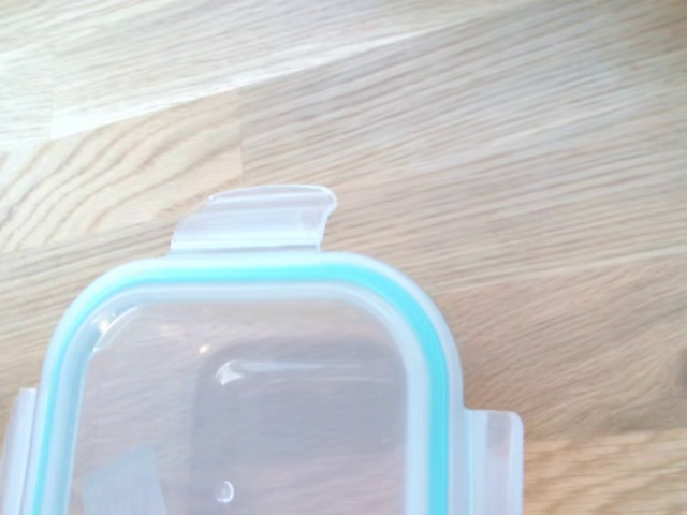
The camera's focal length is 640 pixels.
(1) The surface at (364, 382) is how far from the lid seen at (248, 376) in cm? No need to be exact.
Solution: approx 4cm
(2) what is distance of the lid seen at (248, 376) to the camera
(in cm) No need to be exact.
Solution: Roughly 24cm.
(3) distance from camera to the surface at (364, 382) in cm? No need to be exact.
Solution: Maybe 22cm.
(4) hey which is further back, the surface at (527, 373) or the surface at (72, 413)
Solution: My answer is the surface at (72, 413).
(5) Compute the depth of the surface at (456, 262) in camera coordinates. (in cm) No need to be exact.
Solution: 22cm, roughly.
